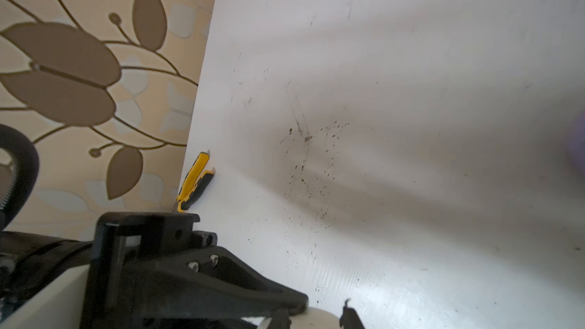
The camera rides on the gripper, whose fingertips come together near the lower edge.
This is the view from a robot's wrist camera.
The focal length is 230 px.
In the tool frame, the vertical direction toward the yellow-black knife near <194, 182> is down.
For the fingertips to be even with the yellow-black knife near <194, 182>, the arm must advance 35 centimetres.
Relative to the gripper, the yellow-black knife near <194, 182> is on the left.
